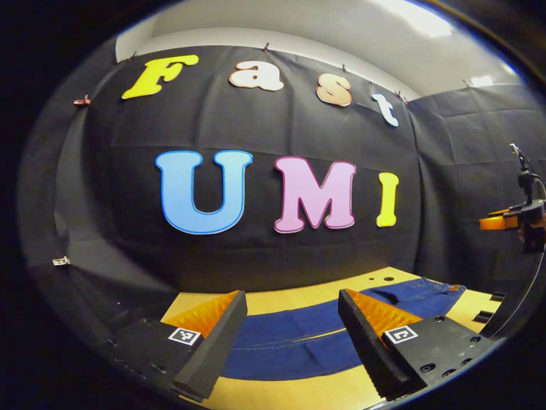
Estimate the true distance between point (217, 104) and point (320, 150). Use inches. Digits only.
18.9

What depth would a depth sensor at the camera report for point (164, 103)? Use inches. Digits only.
22.6

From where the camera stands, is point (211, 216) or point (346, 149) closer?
point (211, 216)

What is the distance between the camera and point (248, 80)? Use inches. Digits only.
26.1

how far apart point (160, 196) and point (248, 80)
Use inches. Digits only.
26.6

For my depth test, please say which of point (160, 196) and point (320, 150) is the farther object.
point (320, 150)

